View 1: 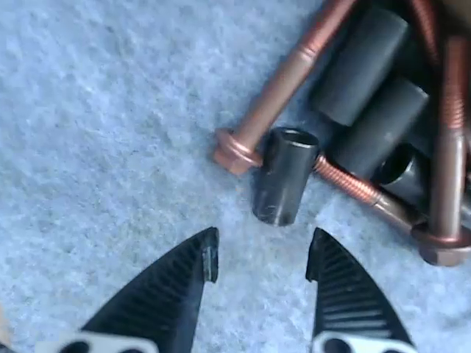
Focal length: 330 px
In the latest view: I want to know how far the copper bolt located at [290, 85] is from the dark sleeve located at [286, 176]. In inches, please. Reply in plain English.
About 1.3 in.
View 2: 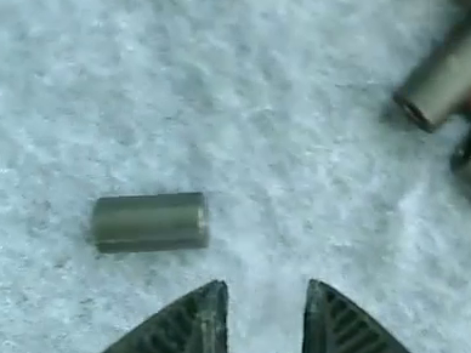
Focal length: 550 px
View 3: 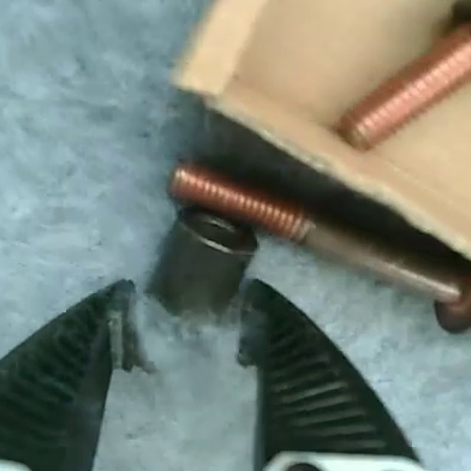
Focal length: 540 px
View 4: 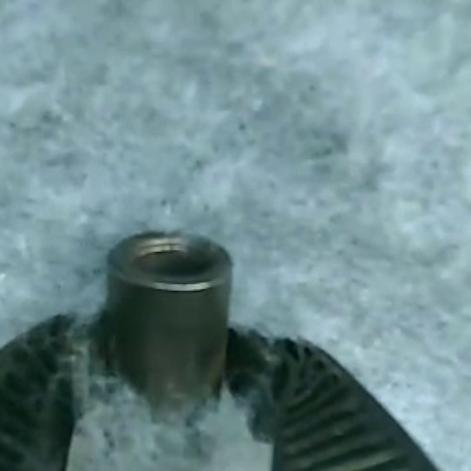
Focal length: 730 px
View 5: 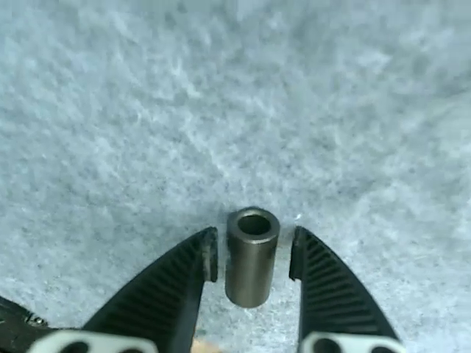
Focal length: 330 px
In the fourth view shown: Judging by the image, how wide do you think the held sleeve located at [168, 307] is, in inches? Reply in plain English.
My estimate is 0.7 in.
